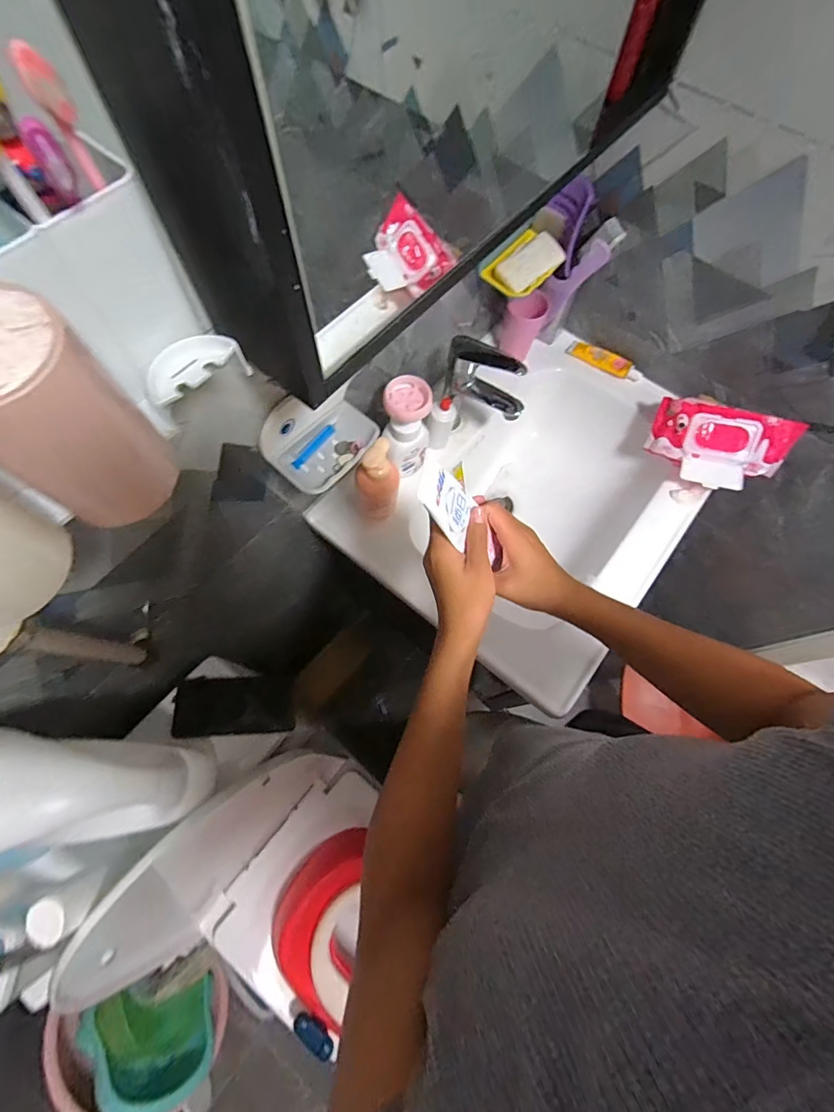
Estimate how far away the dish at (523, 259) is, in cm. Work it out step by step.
Edges: (497, 290), (554, 238)
Physical size ~ 11.6 cm
Apparent size = sqrt((554 - 497)**2 + (290 - 238)**2) = 77 px
Focal length ~ 450 px
Distance = focal length * physical size / apparent size = 450 * 11.6 / 77 = 67.8 cm
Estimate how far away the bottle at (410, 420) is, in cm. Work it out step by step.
Edges: (407, 375), (407, 478)
Physical size ~ 15.2 cm
Apparent size = 478 - 375 = 103 px
Distance = focal length * physical size / apparent size = 450 * 15.2 / 103 = 66.4 cm
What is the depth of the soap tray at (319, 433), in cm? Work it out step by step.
Edges: (264, 458), (346, 385)
Physical size ~ 13.3 cm
Apparent size = sqrt((346 - 264)**2 + (458 - 385)**2) = 110 px
Distance = focal length * physical size / apparent size = 450 * 13.3 / 110 = 54.4 cm
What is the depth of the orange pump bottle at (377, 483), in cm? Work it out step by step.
Edges: (368, 449), (386, 517)
Physical size ~ 9.9 cm
Apparent size = sqrt((386 - 368)**2 + (517 - 449)**2) = 70 px
Distance = focal length * physical size / apparent size = 450 * 9.9 / 70 = 63.6 cm
